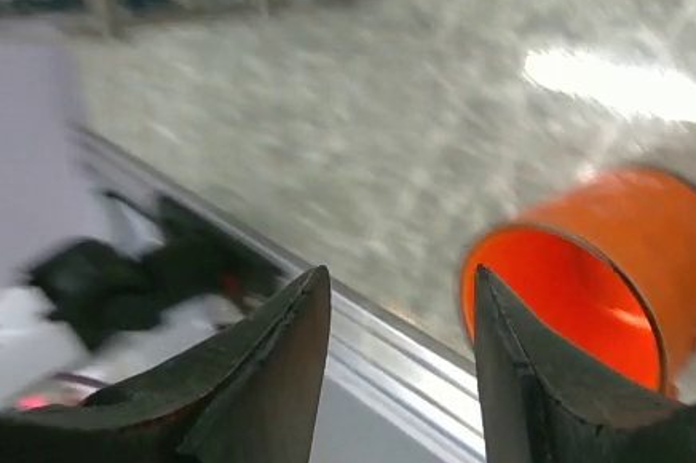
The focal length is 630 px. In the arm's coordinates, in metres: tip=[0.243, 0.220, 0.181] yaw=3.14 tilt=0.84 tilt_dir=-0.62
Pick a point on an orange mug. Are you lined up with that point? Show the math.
Orange mug: at (623, 264)
Spot straight below the gripper: (683, 126)
Offset right in the image ≈ 0.017 m, ignoring height (the point only appears left of the landing spot because of the viewpoint)
Offset up in the image ≈ -0.025 m
Image right, in the arm's axes = (cos(yaw), sin(yaw)) = (cos(3.14), sin(3.14)) = (-1.000, 0.002)
Image up, in the arm's axes = (-sin(yaw), cos(yaw)) = (-0.002, -1.000)
Move = offset right × image right + offset up × image up = 0.017 × (-1.000, 0.002) + (-0.025) × (-0.002, -1.000) = (-0.017, 0.025) m
Goal = tip + move = (0.243, 0.220) + (-0.017, 0.025) = (0.226, 0.245) m
Distance to move = √((-0.017)² + 0.025²) = 0.030 m
Lined up (within 0.02 m)? 0.030 ≥ 0.02, so no
